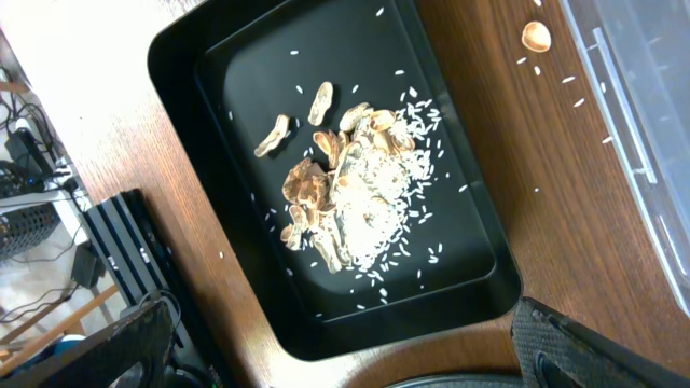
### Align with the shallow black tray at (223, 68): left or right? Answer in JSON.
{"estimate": "left"}

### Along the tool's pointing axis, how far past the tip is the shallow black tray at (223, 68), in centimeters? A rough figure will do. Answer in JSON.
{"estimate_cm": 22}

